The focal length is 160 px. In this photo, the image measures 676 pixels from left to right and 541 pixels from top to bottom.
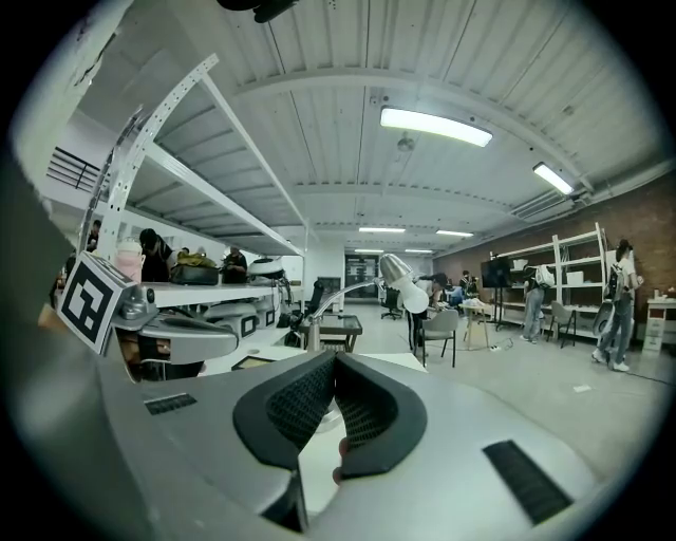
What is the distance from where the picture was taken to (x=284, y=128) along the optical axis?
148.4cm

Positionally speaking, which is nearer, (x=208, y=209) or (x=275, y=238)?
(x=208, y=209)

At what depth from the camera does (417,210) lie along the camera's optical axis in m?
3.515

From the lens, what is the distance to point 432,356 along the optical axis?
6.546 feet

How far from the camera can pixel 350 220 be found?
435.8cm

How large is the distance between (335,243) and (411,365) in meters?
4.690

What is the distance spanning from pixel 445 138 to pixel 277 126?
6.769 feet

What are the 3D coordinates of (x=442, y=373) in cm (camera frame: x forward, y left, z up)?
(153.5, -126.5, -126.4)

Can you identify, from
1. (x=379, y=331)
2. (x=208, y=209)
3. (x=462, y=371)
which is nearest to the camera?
(x=208, y=209)

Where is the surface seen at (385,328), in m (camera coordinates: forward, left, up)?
(3.667, -1.141, -1.420)

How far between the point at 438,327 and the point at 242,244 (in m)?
2.321

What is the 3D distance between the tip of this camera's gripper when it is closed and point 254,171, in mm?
1279

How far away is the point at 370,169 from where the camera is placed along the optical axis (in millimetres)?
2267

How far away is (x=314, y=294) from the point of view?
3250mm

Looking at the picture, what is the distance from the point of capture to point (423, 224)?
4.328m

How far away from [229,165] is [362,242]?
4509 millimetres

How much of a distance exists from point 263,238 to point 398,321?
4.171 m

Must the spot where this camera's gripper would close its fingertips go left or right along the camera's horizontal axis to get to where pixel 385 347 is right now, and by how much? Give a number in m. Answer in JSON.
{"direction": "right", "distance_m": 0.812}

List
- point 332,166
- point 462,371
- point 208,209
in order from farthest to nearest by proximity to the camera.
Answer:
point 332,166 → point 462,371 → point 208,209

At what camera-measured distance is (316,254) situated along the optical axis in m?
4.976

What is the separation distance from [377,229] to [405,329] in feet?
8.310

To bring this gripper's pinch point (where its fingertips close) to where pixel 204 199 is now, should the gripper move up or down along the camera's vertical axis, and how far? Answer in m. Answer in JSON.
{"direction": "up", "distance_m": 0.376}

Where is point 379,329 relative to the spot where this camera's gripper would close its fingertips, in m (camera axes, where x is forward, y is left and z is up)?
(3.453, -0.987, -1.346)

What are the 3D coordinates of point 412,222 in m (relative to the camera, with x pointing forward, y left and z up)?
(4.267, -2.152, 1.373)

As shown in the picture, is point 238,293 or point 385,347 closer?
point 238,293

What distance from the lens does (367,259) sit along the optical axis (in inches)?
204.81

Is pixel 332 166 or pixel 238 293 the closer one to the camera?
pixel 238 293
